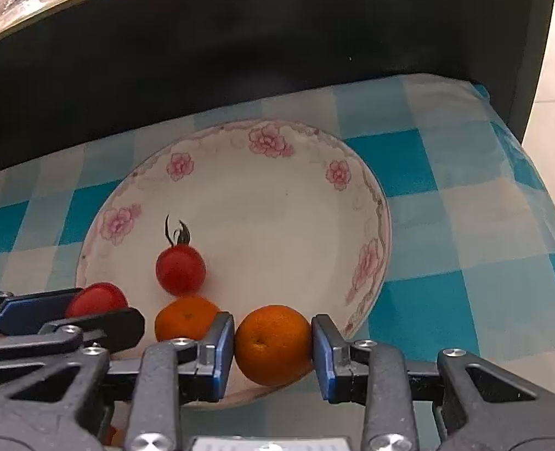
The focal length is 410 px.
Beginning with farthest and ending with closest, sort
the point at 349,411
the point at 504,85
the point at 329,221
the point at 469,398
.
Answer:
the point at 504,85 > the point at 329,221 > the point at 349,411 > the point at 469,398

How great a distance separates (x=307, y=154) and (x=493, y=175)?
125mm

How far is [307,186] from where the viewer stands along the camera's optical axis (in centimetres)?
25.5

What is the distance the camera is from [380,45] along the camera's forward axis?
0.919 ft

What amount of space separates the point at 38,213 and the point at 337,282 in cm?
27.0

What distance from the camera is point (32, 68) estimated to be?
270 mm

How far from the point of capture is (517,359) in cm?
17.6

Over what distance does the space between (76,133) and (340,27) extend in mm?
248

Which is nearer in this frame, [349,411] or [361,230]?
[349,411]

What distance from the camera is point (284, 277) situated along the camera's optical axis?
228mm

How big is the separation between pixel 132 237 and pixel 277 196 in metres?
0.100

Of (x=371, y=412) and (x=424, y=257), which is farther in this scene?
(x=424, y=257)

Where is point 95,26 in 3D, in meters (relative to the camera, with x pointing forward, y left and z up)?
(0.249, 0.130, 0.144)

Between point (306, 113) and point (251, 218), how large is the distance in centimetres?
10.0

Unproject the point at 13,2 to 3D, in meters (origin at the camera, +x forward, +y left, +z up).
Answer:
(0.312, 0.273, 0.233)

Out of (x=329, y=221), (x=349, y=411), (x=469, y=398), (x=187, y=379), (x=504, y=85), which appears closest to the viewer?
(x=469, y=398)

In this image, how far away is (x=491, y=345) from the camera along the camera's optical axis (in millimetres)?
184

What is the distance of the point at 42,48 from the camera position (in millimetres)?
256

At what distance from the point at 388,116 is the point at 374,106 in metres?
0.014

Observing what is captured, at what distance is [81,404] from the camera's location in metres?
0.064

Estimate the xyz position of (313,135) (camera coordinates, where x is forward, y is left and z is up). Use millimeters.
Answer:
(251, -23, 56)

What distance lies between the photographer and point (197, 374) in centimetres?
9.4

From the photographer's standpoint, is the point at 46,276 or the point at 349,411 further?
the point at 46,276
